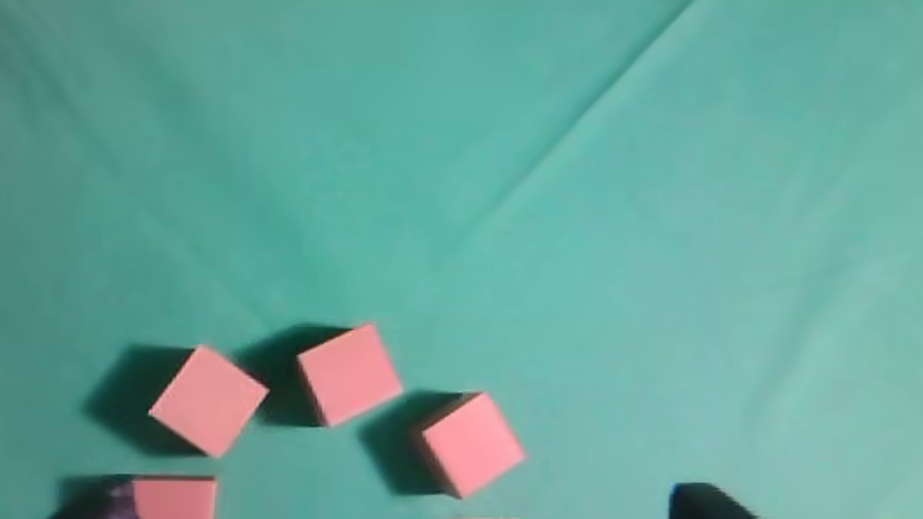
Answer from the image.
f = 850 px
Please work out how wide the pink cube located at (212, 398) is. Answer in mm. 30
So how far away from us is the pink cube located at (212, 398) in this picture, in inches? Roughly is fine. 12
